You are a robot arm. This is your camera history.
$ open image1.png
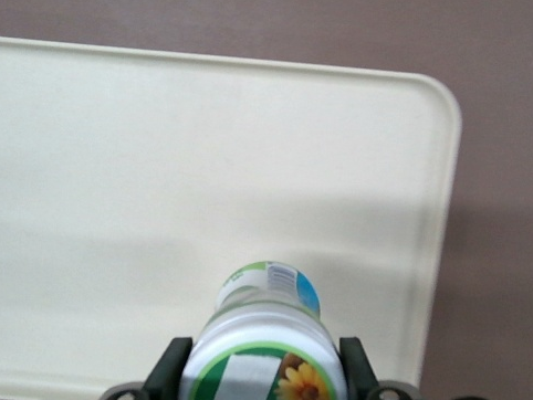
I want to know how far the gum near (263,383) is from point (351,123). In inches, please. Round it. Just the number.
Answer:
8
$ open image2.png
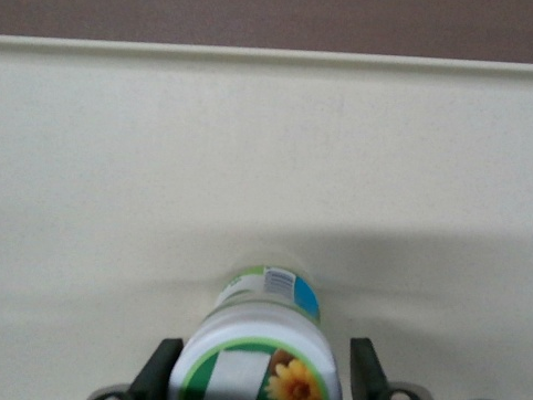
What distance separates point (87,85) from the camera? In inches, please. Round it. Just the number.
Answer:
8
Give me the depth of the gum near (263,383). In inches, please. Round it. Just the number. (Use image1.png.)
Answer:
5
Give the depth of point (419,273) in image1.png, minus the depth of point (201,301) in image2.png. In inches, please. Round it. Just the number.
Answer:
4
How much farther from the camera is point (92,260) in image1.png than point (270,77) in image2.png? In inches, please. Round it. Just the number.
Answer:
5
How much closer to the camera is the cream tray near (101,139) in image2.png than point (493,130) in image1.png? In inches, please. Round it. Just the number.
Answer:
3
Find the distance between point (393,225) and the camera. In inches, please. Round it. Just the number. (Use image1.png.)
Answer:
12
